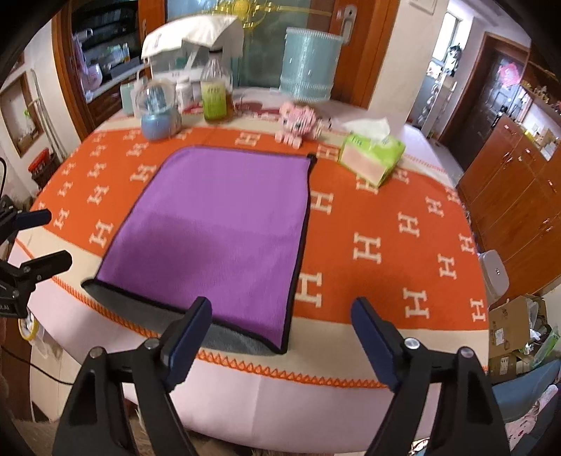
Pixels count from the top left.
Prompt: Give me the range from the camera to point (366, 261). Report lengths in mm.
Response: About 292 mm.

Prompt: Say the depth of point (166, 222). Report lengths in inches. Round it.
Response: About 11 in.

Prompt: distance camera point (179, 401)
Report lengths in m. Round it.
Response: About 0.17 m.

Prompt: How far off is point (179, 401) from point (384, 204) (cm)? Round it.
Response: About 44 cm.

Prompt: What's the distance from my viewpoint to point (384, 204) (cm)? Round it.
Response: About 36 cm.

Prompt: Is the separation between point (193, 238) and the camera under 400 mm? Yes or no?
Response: Yes.

